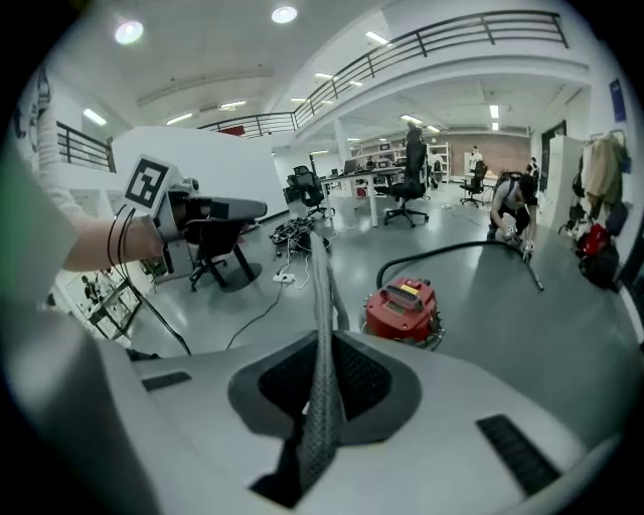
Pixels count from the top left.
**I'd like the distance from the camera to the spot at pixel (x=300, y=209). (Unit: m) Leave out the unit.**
4.41

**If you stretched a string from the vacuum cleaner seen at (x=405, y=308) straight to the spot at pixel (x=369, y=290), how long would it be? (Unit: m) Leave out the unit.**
0.67

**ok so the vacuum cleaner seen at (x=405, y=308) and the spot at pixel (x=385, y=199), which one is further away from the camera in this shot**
spot at pixel (x=385, y=199)

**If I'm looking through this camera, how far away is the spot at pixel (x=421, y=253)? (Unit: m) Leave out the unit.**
1.26

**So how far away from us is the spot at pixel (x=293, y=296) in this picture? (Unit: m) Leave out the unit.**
1.22

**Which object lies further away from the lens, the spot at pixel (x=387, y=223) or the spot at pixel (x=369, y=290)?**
spot at pixel (x=387, y=223)

